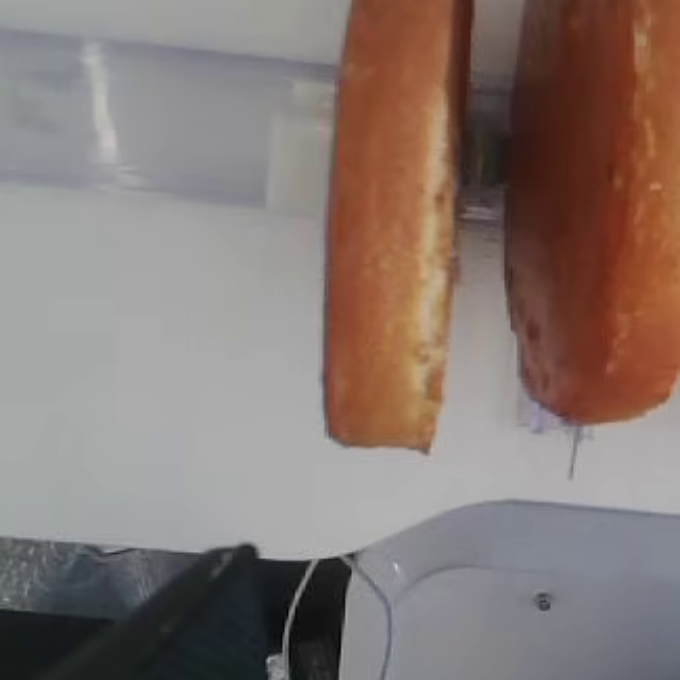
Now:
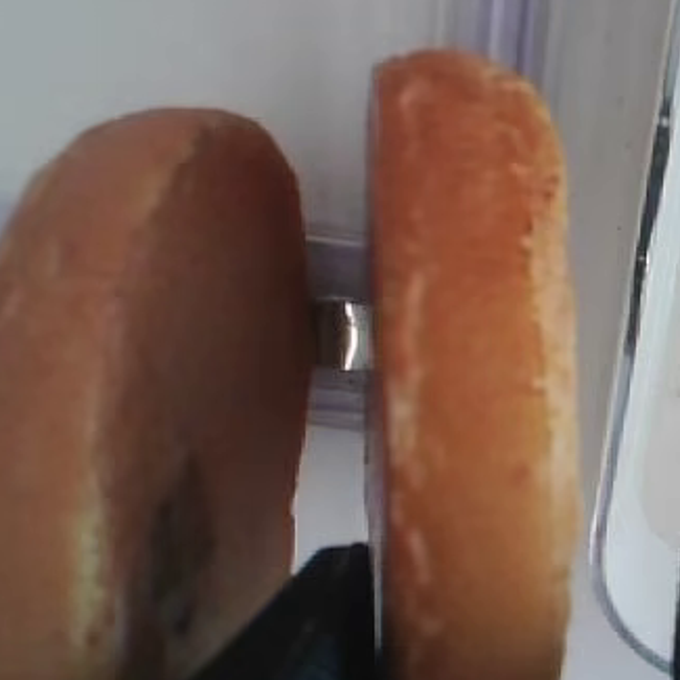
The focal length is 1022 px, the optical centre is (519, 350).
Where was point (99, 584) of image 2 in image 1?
[436, 159]
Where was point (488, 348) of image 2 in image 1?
out of view
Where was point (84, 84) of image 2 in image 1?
out of view
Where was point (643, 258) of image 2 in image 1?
out of view
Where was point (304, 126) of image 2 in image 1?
out of view
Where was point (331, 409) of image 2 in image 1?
[462, 222]
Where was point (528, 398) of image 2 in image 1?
out of view
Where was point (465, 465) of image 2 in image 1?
out of view
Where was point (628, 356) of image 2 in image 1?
out of view
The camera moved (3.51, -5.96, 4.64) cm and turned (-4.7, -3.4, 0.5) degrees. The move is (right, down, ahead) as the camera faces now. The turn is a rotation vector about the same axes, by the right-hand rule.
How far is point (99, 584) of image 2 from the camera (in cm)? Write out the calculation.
Same point in image 1: (436, 159)
Lens distortion: small
Corrected for the turn = (436, 159) rotated by (4.7, 3.4, -0.5) degrees = (494, 72)
Disparity in y = 72 - 584 = -512 px
Pixels from centre = 72 - 350 = -278 px
Depth = (focal length * move down - pixels from centre * move ahead) / disparity = (1022 * (-5.96) - (-278) * 4.64) / (-512) = (-6091.12 - (-1289.92)) / (-512) = -4801.2 / (-512) = 9.4 cm
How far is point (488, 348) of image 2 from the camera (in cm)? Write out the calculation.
Same point in image 1: out of view, so can't triangulate
Estimated depth ≈ 9.1 cm
